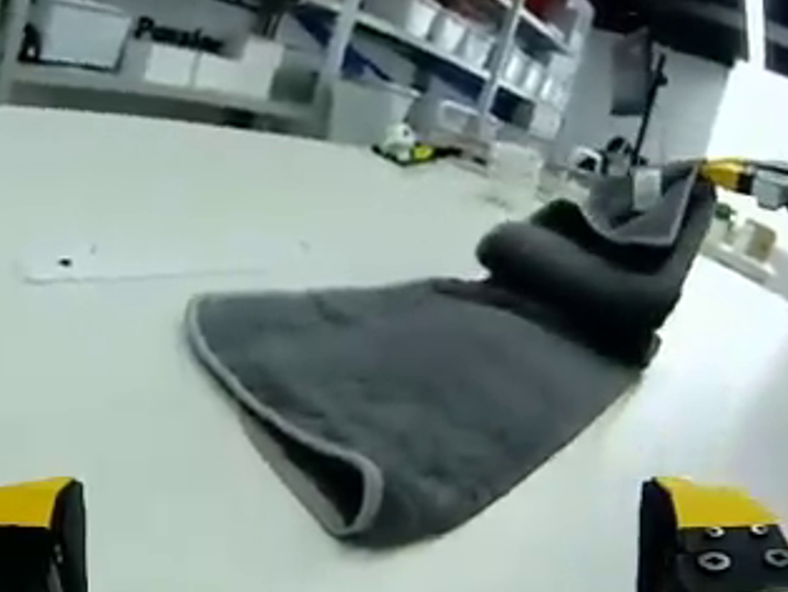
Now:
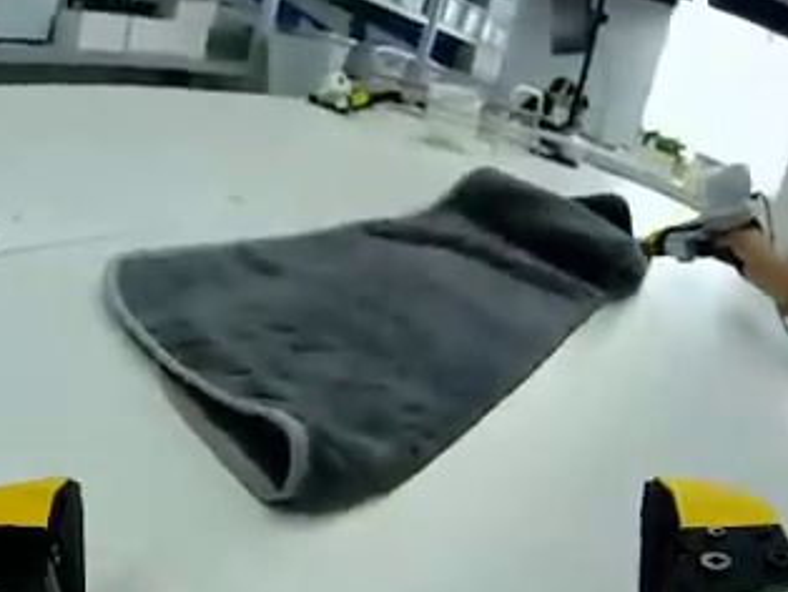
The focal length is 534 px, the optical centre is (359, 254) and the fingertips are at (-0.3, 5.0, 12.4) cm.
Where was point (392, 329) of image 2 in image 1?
[455, 383]
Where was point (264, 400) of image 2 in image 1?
[340, 442]
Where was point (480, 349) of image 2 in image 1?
[535, 405]
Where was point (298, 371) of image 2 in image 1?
[370, 417]
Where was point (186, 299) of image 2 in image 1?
[265, 343]
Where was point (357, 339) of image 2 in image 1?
[424, 391]
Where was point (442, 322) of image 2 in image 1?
[501, 378]
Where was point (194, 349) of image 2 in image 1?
[273, 391]
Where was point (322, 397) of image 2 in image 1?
[392, 443]
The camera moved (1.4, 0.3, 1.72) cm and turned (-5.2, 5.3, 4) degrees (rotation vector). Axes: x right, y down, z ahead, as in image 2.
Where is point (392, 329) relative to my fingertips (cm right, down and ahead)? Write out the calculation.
In image 1: (455, 383)
Lens distortion: too large to triangulate
Depth by eye ≈ 30.0 cm
Right of the camera = (x - centre x) · depth / focal length = (392 - 359) · 30.0 / 534 = 1.9 cm
Down from the camera = (y - centre y) · depth / focal length = (329 - 254) · 30.0 / 534 = 4.2 cm
Offset = (right, down, depth) - fingertips = (1.9, 4.2, 30.0) - (-0.3, 5.0, 12.4) = (2.2, -0.8, 17.6) cm
If I closed now, would that point be between the fingertips? no
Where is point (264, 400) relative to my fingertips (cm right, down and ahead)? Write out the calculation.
In image 1: (340, 442)
Lens distortion: small
With the camera's turn undone = (340, 442) rotated by (5.2, -5.3, -4) degrees = (303, 393)
Parallax in x = 303 - 264 = 39 px
Pixels from centre = 303 - 359 = -56 px
Depth = (focal length · move right - pixels from centre · move ahead) / parallax = (534 · 1.4 - (-56) · 1.72) / 39 = (747.6 - (-96.32)) / 39 = 843.92 / 39 = 21.6 cm
Right of the camera ≈ -4.0 cm
Down from the camera ≈ 6.1 cm
Offset = (right, down, depth) - fingertips = (-4.0, 6.1, 21.6) - (-0.3, 5.0, 12.4) = (-3.7, 1.1, 9.2) cm
If I closed now, would that point be between the fingertips? no
